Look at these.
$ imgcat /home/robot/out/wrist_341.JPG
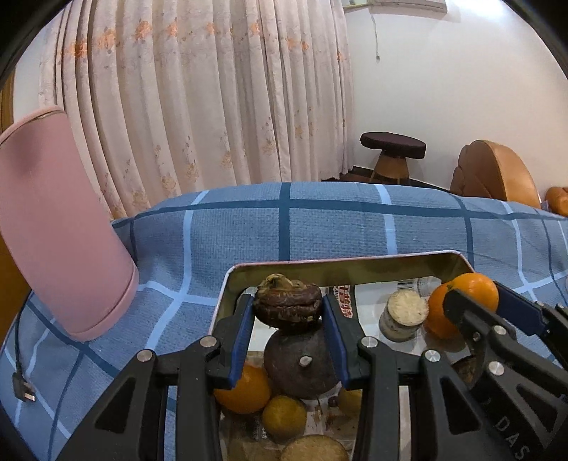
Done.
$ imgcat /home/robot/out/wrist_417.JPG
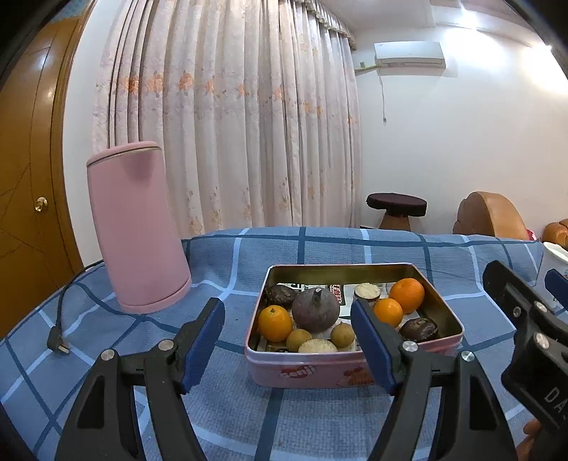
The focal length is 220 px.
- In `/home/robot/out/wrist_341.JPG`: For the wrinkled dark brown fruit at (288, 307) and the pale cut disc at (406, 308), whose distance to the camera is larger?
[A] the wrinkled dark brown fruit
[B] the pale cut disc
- B
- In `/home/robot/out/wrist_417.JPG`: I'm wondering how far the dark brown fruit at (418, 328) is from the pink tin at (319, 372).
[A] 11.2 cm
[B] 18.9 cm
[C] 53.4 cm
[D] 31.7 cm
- A
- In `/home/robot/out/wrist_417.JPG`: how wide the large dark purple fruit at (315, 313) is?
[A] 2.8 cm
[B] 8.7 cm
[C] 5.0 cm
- C
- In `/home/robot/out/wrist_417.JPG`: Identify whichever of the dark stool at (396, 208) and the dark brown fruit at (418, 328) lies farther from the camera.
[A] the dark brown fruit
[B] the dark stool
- B
